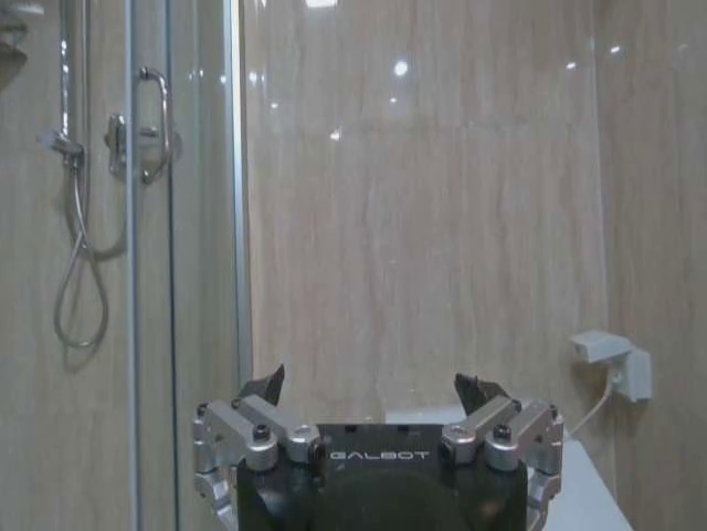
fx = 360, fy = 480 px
point (161, 33) or point (114, 94) farther away = point (114, 94)
nearer to lens (point (678, 451) / point (124, 388)) = point (678, 451)
distance camera to point (359, 250) = 1105 mm
